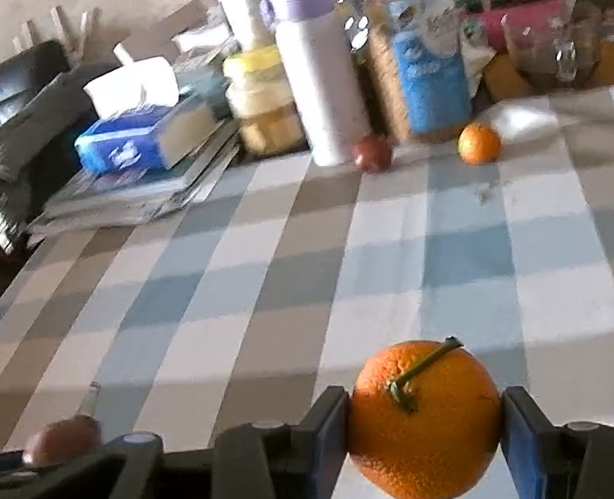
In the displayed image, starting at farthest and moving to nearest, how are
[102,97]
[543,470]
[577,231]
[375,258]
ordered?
[102,97] → [375,258] → [577,231] → [543,470]

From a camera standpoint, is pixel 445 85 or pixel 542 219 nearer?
pixel 542 219

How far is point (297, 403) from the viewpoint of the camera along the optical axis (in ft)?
1.132

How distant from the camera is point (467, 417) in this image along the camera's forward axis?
0.118 meters

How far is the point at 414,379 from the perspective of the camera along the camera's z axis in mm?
123

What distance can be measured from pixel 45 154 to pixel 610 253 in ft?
2.840

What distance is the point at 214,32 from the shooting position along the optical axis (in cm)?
95.1

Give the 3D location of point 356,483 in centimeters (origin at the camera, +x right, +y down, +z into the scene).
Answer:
(2.2, 11.8, 28.5)

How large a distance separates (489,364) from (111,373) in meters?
0.277

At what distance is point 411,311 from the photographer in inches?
14.90

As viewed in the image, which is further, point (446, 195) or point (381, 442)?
point (446, 195)

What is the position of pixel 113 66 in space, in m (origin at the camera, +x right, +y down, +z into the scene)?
(-0.419, -0.376, 1.162)

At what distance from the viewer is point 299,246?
48.4cm

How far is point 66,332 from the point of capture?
497 mm

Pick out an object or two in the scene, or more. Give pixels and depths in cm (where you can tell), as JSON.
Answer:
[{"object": "orange", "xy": [423, 421], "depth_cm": 11.8}, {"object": "glass bowl", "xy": [552, 48]}]

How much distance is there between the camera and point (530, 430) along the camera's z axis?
0.094m

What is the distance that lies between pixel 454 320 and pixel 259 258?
0.618 feet

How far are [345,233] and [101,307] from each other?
230 mm
